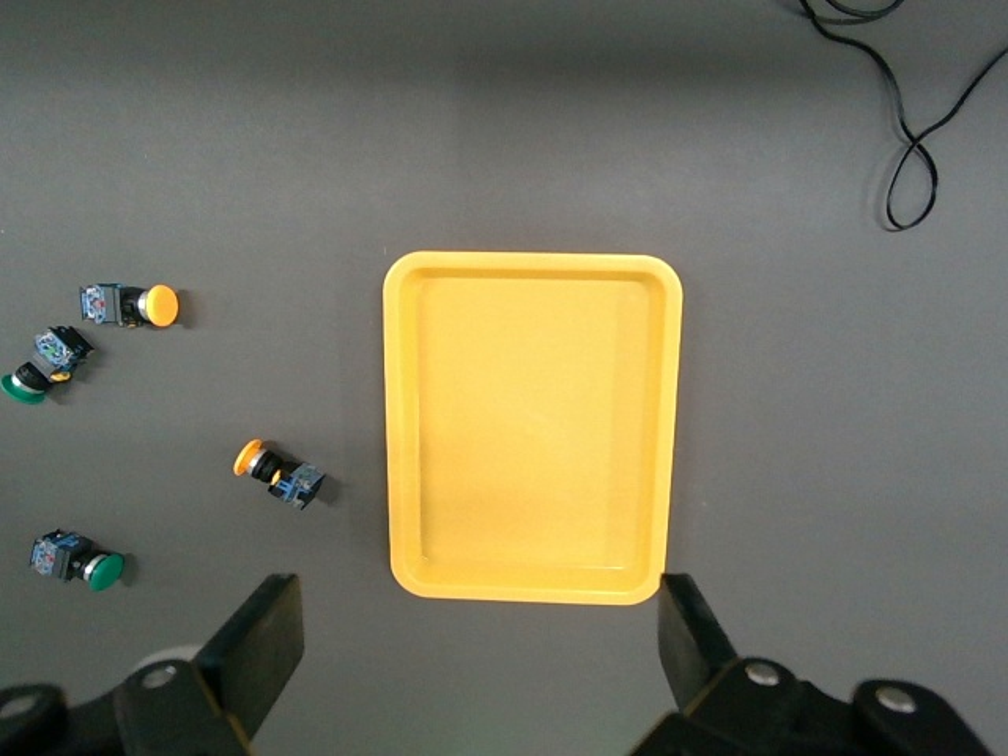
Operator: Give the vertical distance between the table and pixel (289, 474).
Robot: around 2.8 cm
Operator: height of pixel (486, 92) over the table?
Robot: around 0.0 cm
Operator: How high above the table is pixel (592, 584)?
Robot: around 1.9 cm
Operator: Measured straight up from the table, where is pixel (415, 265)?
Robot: around 3.0 cm
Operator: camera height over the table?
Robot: around 57.8 cm
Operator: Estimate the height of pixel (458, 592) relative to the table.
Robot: around 2.8 cm
